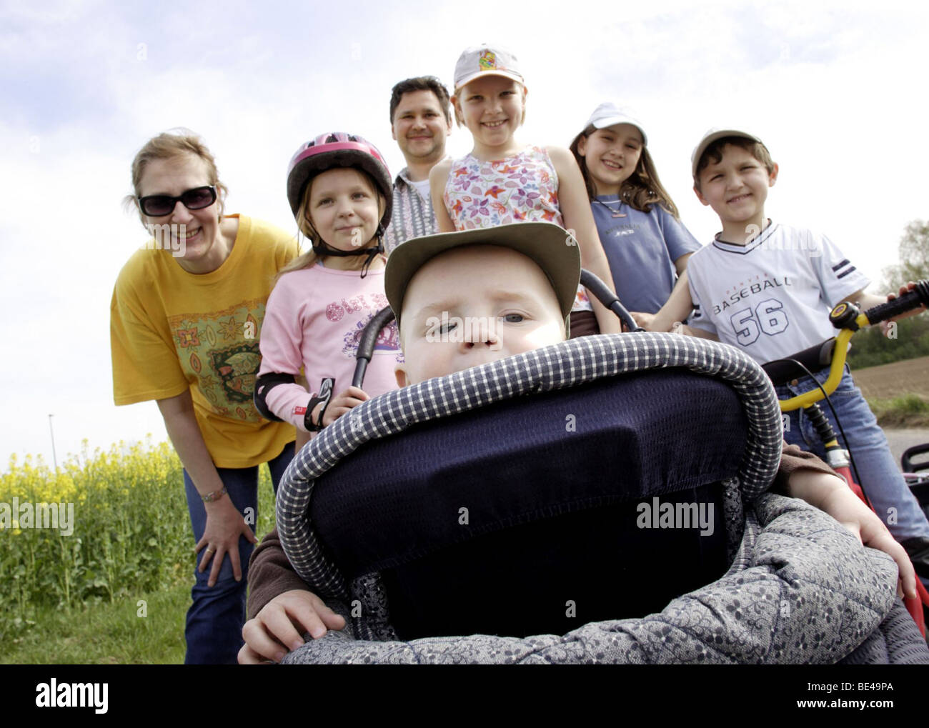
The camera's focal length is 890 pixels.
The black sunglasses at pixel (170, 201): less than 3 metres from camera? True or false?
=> True.
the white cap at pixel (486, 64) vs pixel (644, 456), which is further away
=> The white cap at pixel (486, 64).
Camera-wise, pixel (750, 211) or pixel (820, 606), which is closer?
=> Pixel (820, 606).
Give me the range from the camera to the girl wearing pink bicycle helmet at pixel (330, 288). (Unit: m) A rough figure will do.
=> 1.7 metres.
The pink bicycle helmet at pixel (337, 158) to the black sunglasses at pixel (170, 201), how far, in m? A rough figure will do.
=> 0.3 metres.
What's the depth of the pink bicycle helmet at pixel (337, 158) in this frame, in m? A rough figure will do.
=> 1.8 metres.
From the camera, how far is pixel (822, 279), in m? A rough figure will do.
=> 1.8 metres.
